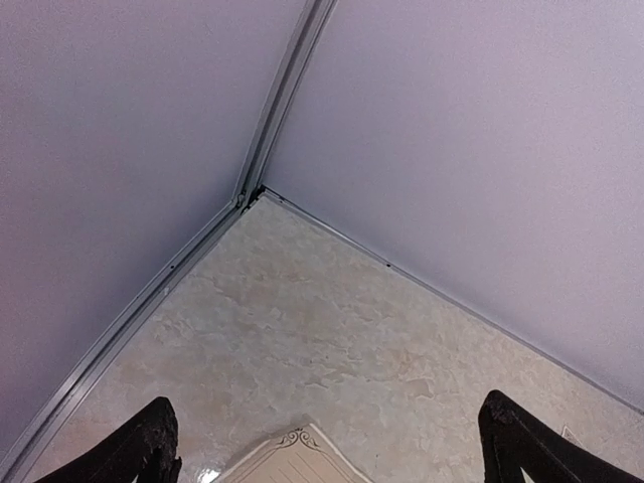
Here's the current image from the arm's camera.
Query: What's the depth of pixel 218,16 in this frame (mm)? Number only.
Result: 254
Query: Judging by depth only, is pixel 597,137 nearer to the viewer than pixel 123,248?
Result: No.
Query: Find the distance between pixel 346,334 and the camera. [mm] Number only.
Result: 450
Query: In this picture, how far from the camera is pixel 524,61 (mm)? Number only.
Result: 371
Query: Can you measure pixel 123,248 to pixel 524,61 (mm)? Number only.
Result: 523
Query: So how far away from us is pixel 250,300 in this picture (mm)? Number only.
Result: 429
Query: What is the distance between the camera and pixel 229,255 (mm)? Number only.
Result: 467
